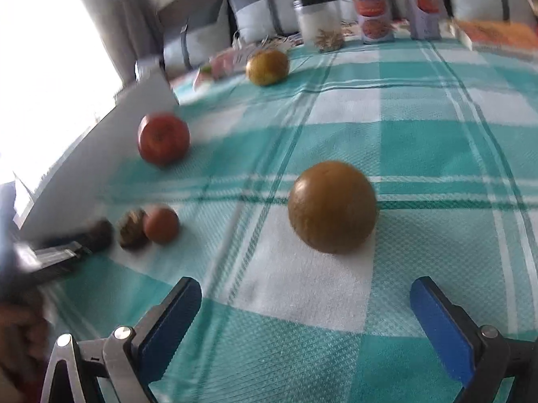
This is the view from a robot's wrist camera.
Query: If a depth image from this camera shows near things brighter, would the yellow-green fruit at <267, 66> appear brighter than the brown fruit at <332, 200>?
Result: no
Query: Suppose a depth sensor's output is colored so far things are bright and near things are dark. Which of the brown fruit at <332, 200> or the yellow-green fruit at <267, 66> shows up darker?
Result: the brown fruit
